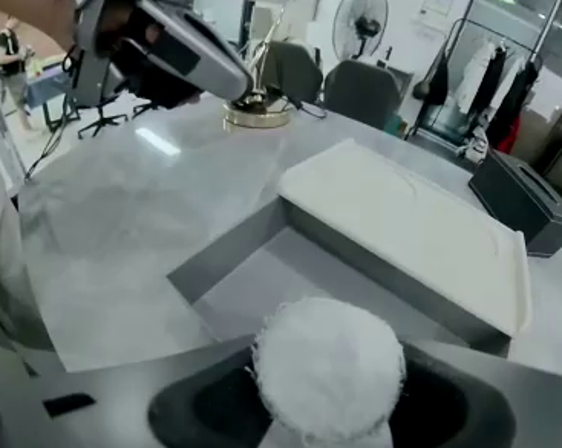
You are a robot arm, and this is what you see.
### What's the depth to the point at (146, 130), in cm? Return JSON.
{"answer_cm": 41.6}

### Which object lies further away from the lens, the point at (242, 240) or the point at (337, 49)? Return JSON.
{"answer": "point at (337, 49)"}

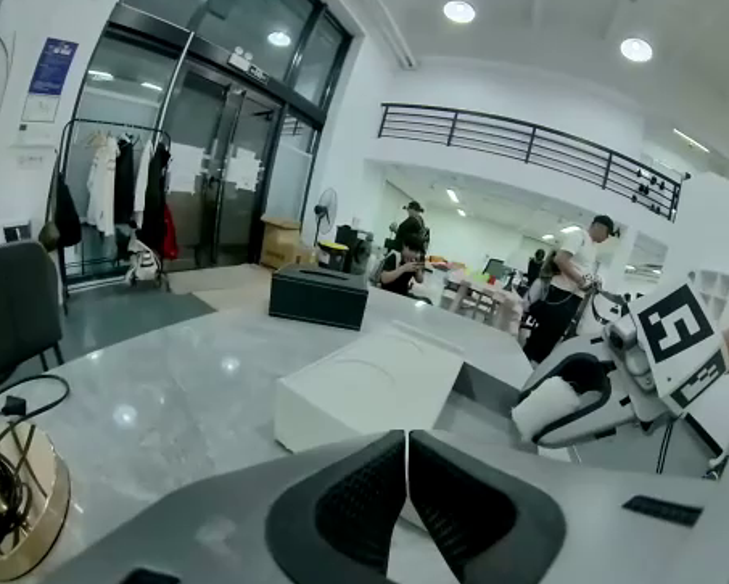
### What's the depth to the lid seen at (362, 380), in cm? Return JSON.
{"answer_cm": 24.4}

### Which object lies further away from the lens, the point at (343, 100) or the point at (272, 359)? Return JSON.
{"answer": "point at (343, 100)"}

